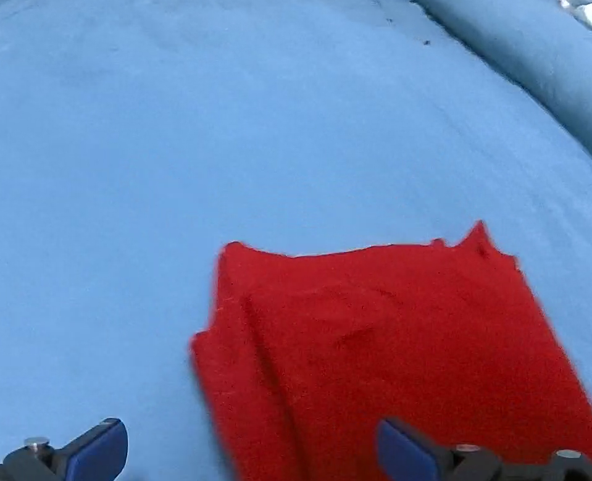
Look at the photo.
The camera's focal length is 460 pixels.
Quick one: depth of point (368,471)? Report lengths in m. Just the number.
Answer: 0.17
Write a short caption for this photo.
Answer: Red cloth on a soft blue surface
Guess how far the spot at (72,169) is from the lens. Report lengths in m. Just the number.
Answer: 0.31
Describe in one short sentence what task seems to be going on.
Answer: A gripper seems to be handling or folding a piece of cloth.
I want to know how far the spot at (566,96) is from the camera. Report lengths in m. Just the number.
Answer: 0.60
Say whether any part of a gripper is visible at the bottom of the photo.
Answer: Yes, two fingertips are visible.
What's the depth to the red garment at (387,360)? Report lengths in m. Just the number.
Answer: 0.21
